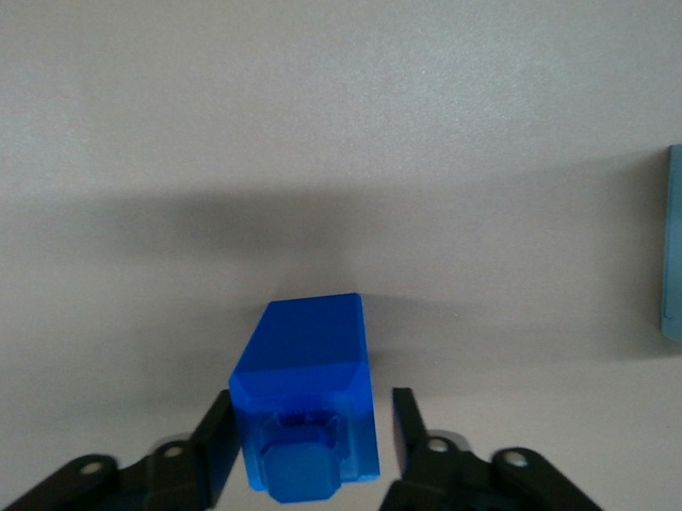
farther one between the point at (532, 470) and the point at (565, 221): the point at (565, 221)
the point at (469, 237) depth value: 19.0 centimetres
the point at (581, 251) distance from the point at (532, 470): 13.1 centimetres
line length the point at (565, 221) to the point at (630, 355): 8.0 centimetres
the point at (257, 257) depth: 19.2 centimetres
